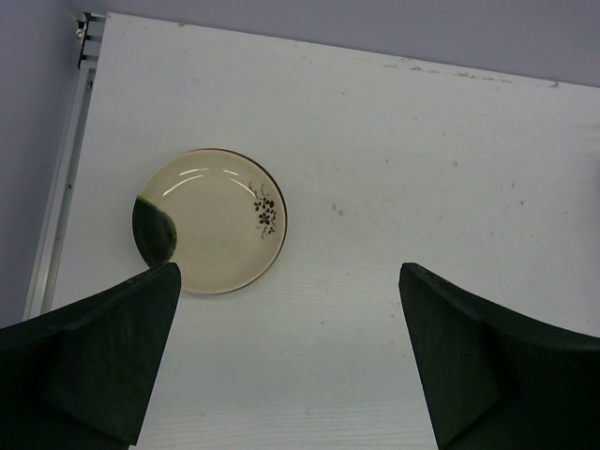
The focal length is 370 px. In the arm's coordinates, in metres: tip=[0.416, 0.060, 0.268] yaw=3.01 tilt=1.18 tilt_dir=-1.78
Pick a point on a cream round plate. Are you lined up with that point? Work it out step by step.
Cream round plate: at (211, 220)
Going straight down, the gripper lands at: (254, 314)
Gap right in the picture ≈ -0.050 m
Gap up in the picture ≈ 0.095 m
Picture right, in the arm's axes = (cos(yaw), sin(yaw)) = (cos(3.01), sin(3.01)) = (-0.991, 0.131)
Picture up, in the arm's axes = (-sin(yaw), cos(yaw)) = (-0.131, -0.991)
Move = gap right × picture right + gap up × picture up = -0.050 × (-0.991, 0.131) + 0.095 × (-0.131, -0.991) = (0.037, -0.101) m
New position = tip + move = (0.416, 0.060) + (0.037, -0.101) = (0.453, -0.041) m
Distance to move = √(0.037² + (-0.101)²) = 0.108 m
Lined up (within 0.02 m)? 0.108 ≥ 0.02, so no
